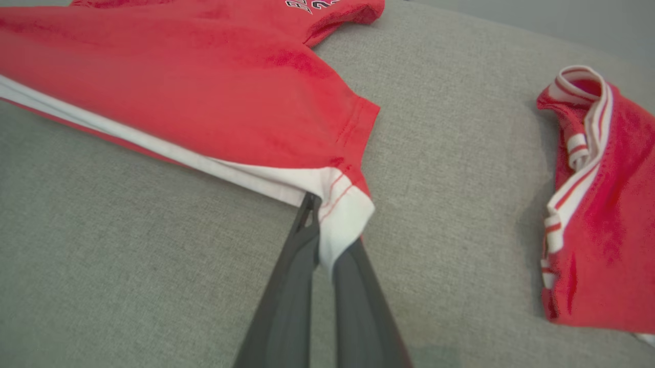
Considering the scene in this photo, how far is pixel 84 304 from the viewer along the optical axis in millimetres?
153

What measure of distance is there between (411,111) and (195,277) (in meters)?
0.191

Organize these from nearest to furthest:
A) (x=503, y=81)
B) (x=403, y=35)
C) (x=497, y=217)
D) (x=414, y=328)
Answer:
(x=414, y=328) < (x=497, y=217) < (x=503, y=81) < (x=403, y=35)

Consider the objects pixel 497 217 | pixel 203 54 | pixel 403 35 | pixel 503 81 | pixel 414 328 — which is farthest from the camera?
pixel 403 35

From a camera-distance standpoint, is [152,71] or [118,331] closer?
[118,331]

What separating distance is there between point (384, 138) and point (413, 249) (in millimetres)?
81

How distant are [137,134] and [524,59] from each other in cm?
32.3

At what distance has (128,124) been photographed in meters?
0.159

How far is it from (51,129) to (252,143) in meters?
0.202

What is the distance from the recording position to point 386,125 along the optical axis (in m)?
0.190

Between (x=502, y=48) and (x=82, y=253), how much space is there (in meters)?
0.384

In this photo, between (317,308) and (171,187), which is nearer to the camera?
(317,308)

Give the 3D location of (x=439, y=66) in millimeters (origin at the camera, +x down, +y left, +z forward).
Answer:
(-100, -100, 219)

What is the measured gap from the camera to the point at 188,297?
150 millimetres

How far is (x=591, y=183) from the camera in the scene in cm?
14.5

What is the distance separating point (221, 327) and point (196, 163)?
0.098 metres

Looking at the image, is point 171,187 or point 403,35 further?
point 403,35

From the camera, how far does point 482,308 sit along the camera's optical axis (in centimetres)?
14.1

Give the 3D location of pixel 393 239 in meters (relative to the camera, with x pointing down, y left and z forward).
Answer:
(0.038, -0.043, 0.156)

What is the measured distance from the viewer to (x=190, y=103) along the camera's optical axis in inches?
6.39

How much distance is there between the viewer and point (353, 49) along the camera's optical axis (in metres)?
0.228

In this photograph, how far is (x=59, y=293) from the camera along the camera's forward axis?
157mm

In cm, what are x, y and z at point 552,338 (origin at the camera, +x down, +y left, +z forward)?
(9.0, -12.9, 13.4)
